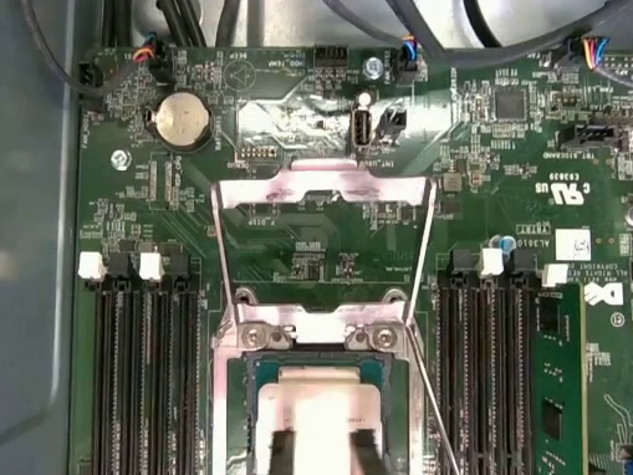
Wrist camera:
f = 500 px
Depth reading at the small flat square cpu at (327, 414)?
Its depth is about 16.9 centimetres.
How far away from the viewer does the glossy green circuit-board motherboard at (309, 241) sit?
18.2 centimetres, roughly.
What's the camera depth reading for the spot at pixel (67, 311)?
Depth: 17.4 centimetres.
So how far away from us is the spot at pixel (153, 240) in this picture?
That's 18.0 centimetres.
